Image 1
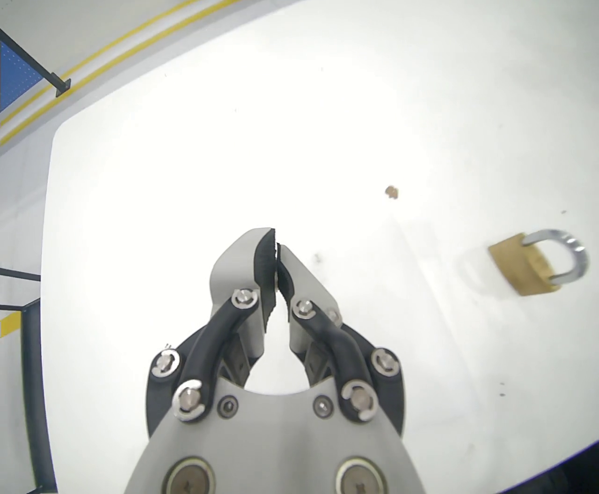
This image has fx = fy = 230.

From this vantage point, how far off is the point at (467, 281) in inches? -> About 6.8 inches
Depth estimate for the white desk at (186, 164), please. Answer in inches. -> About 10.2 inches
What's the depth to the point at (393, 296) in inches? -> About 7.0 inches
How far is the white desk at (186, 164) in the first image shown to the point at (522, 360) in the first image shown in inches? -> About 14.1 inches
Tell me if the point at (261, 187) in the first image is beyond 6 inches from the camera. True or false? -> True
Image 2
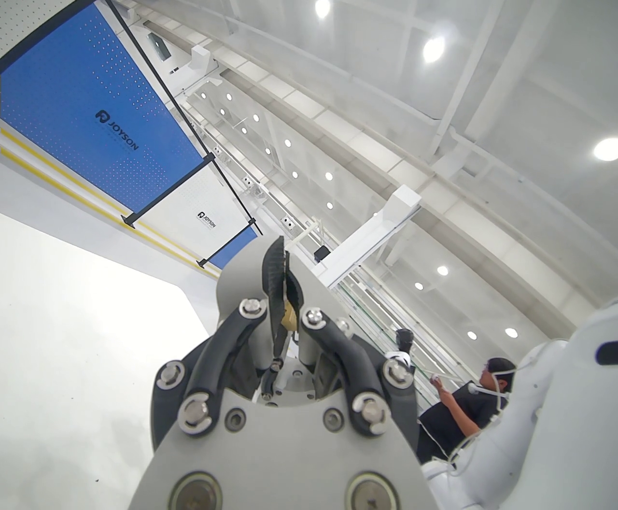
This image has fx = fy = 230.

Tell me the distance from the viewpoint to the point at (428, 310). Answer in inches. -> About 275.5 inches
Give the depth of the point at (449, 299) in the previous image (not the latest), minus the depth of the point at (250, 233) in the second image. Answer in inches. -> -150.0 inches
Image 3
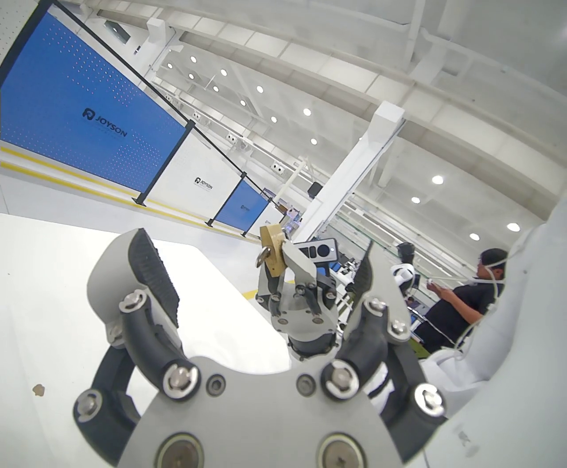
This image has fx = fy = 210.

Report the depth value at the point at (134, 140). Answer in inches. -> About 80.4 inches
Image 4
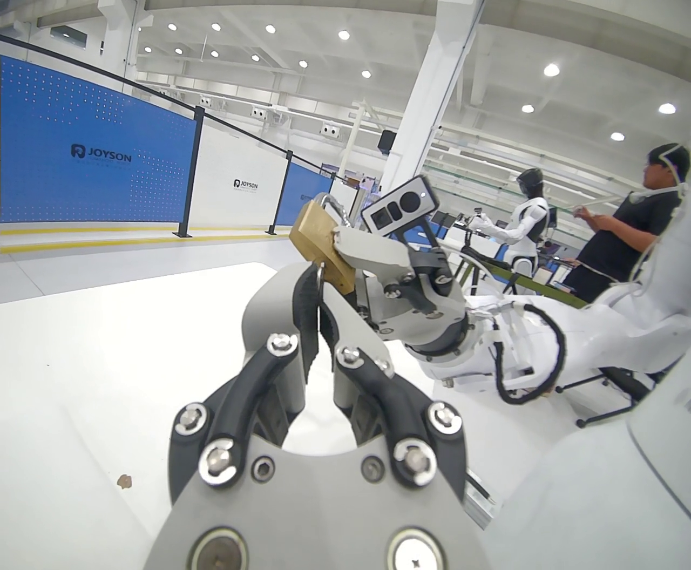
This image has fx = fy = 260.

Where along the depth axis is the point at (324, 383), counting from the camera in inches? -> About 16.7 inches
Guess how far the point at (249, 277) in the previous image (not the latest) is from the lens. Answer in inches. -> About 114.3 inches
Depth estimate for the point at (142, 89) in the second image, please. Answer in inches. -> About 65.3 inches
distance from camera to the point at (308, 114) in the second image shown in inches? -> About 250.4 inches
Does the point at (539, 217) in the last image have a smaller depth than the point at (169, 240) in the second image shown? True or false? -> True
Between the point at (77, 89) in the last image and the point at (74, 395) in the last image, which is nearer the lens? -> The point at (74, 395) in the last image
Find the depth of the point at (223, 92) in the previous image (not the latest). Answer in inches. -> About 274.7 inches
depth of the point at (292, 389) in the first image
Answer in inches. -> About 6.7 inches
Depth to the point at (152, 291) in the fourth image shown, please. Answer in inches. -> About 19.3 inches
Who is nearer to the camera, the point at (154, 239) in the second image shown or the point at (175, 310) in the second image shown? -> The point at (175, 310) in the second image shown
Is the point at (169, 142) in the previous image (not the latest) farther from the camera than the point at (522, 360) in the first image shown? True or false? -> True
